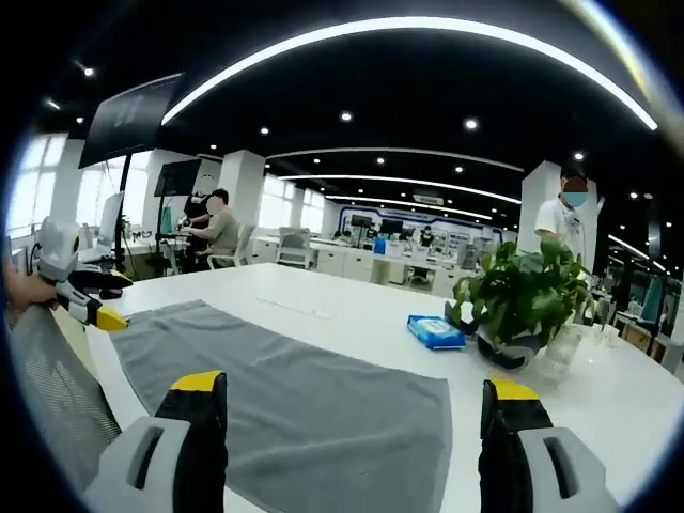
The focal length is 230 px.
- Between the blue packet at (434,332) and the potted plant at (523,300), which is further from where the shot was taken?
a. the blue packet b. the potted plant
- a
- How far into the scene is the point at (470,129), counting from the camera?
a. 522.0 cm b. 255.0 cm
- b
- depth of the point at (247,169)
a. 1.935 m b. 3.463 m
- b
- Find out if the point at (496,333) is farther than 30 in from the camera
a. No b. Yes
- a
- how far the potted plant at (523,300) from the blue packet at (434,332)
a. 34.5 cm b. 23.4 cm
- b
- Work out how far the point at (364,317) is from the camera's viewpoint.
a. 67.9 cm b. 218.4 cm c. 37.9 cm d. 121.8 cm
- a
